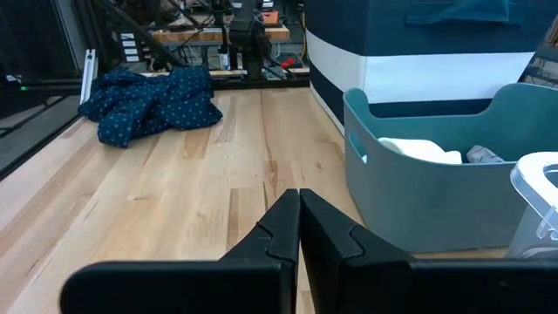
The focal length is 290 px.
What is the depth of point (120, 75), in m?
0.546
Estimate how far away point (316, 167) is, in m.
0.418
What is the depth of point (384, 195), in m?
0.260
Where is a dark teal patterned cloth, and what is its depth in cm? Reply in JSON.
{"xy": [138, 105], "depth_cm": 47.3}
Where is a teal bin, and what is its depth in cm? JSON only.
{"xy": [438, 208], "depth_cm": 23.7}
